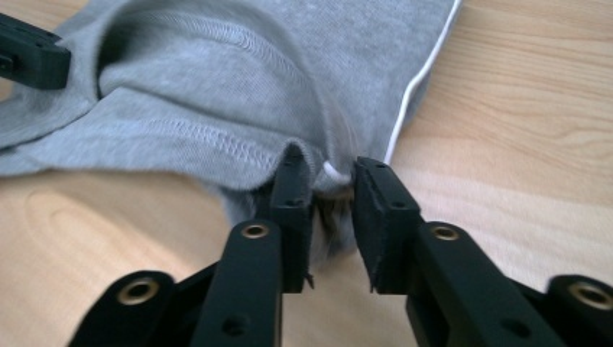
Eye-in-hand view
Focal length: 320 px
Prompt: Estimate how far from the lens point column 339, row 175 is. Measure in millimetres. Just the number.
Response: 96

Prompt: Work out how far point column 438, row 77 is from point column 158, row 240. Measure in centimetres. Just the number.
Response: 16.5

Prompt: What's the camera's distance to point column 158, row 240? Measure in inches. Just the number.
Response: 5.6

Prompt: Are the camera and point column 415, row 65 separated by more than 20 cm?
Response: No

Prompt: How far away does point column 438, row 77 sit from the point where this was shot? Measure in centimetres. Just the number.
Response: 17.0

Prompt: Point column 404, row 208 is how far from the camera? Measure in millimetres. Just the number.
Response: 71

